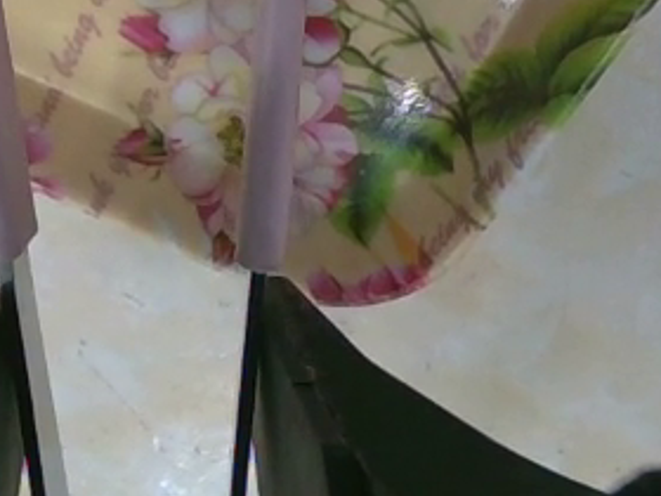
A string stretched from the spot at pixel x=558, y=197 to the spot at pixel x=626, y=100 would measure 0.021 metres.
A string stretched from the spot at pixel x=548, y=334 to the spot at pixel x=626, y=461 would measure 0.037 metres.
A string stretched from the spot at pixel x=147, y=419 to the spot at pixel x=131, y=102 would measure 0.078 metres.
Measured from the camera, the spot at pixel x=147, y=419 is 0.218 metres away.
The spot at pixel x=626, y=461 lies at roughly 0.217 metres from the camera.
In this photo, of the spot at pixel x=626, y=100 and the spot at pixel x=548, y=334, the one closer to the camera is the spot at pixel x=626, y=100.
